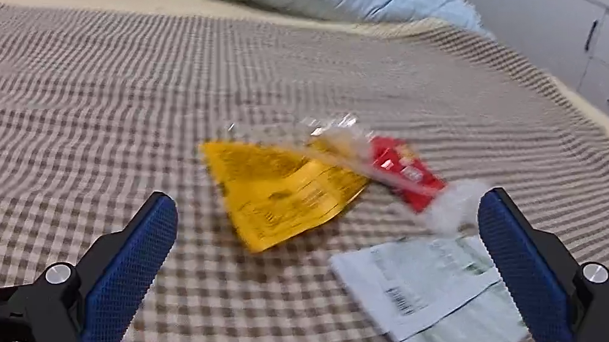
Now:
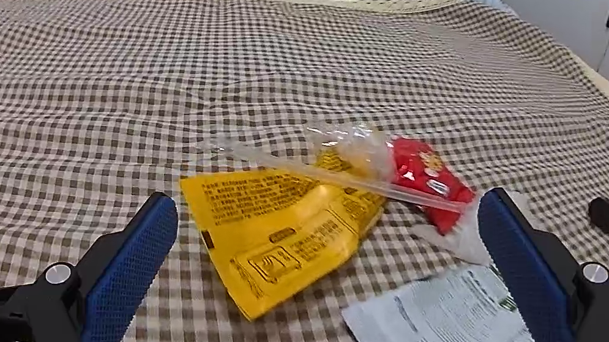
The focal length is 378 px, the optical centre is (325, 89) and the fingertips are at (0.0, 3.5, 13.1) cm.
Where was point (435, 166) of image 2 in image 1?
[409, 157]
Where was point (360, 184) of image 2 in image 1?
[345, 164]
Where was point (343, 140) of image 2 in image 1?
[330, 129]
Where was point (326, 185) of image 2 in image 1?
[315, 162]
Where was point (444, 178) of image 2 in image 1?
[418, 167]
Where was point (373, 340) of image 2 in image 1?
[354, 283]
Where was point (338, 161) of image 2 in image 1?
[326, 145]
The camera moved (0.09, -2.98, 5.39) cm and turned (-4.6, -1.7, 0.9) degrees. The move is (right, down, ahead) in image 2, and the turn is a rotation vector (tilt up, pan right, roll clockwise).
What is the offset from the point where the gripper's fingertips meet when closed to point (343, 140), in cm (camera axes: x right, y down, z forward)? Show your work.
Same point in image 1: (330, 129)
Lens distortion: small
Corrected for the turn = (330, 129) rotated by (4.6, 1.7, -0.9) degrees = (342, 98)
Disparity in y = 98 - 140 = -42 px
Pixels from centre = 98 - 89 = 9 px
Depth = (focal length * move down - pixels from centre * move ahead) / disparity = (378 * (-2.98) - 9 * 5.39) / (-42) = (-1126.44 - 48.51) / (-42) = -1174.95 / (-42) = 28.0 cm
Right of the camera = (x - centre x) * depth / focal length = (343 - 325) * 28.0 / 378 = 1.3 cm
Down from the camera = (y - centre y) * depth / focal length = (140 - 89) * 28.0 / 378 = 3.8 cm
From the fingertips = (right, down, depth) - fingertips = (1.3, 3.8, 28.0) - (0.0, 3.5, 13.1) = (1.3, 0.3, 14.9) cm
Would the fingertips close on that exact spot? no
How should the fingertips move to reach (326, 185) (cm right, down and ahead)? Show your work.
Same point in image 1: (315, 162)
Lens distortion: small
Corrected for the turn = (315, 162) rotated by (4.6, 1.7, -0.9) degrees = (327, 131)
Disparity in y = 131 - 185 = -54 px
Pixels from centre = 131 - 89 = 42 px
Depth = (focal length * move down - pixels from centre * move ahead) / disparity = (378 * (-2.98) - 42 * 5.39) / (-54) = (-1126.44 - 226.38) / (-54) = -1352.82 / (-54) = 25.1 cm
Right of the camera = (x - centre x) * depth / focal length = (326 - 325) * 25.1 / 378 = 0.1 cm
Down from the camera = (y - centre y) * depth / focal length = (185 - 89) * 25.1 / 378 = 6.4 cm
From the fingertips = (right, down, depth) - fingertips = (0.1, 6.4, 25.1) - (0.0, 3.5, 13.1) = (0.1, 2.9, 12.0) cm
Would the fingertips close on that exact spot? no
